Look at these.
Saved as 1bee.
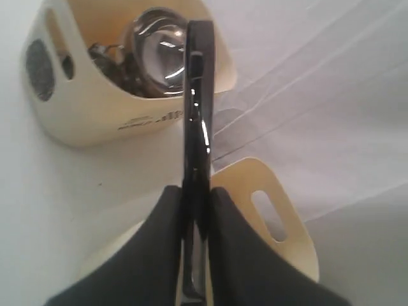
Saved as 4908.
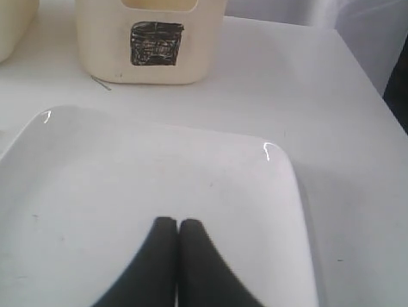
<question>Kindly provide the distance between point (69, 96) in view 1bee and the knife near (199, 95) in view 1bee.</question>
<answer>26.0 centimeters</answer>
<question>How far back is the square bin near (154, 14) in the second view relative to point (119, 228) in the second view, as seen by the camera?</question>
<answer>10.8 centimeters</answer>
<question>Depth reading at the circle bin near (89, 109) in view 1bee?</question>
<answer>32.6 centimeters</answer>
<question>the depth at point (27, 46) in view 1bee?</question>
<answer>39.8 centimeters</answer>
